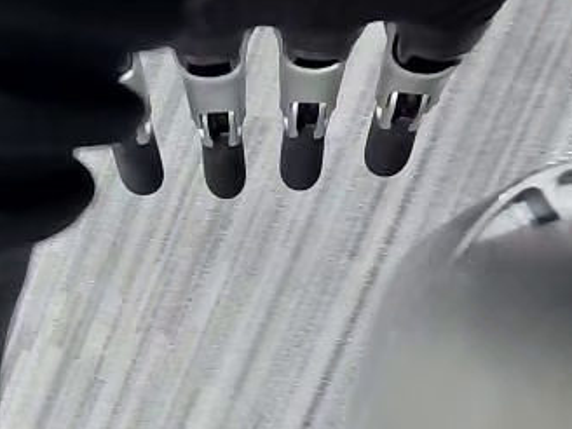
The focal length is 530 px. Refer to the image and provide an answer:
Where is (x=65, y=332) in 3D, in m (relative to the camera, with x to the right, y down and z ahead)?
(-0.357, 0.190, 0.805)

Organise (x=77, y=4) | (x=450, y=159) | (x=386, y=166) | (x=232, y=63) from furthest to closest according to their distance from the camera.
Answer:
(x=450, y=159)
(x=386, y=166)
(x=232, y=63)
(x=77, y=4)

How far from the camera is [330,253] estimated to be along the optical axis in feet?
2.16

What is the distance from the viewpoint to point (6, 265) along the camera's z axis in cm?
6.2

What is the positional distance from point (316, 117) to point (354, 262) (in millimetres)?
482

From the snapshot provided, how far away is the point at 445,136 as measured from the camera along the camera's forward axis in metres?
0.63

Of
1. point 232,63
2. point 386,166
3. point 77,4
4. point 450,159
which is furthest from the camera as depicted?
point 450,159

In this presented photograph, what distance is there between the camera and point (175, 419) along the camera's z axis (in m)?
0.70

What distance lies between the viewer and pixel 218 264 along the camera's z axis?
0.72 metres

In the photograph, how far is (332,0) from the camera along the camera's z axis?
0.281 feet

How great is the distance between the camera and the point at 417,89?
0.14 metres

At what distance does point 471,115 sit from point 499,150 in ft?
0.17

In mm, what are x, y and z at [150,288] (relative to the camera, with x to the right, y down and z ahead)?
(-201, 110, 763)

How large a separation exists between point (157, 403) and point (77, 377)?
16.0 cm

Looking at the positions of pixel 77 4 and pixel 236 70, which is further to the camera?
pixel 236 70

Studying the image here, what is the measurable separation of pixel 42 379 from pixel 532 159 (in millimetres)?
753

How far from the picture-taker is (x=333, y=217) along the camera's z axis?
67.0 cm

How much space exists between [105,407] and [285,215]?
39.6 cm

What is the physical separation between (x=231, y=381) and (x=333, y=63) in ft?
1.96

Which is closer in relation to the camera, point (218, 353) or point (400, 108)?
point (400, 108)

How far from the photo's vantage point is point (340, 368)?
2.037 feet

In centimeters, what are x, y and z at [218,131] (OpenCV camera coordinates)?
(-2.2, -2.6, 16.9)
